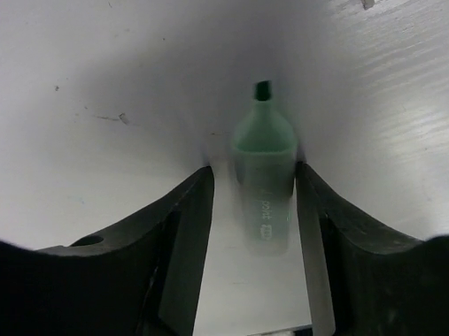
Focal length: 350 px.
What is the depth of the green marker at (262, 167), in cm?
14.2
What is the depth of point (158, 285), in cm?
7.1
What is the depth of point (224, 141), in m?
0.134
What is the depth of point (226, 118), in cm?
12.6
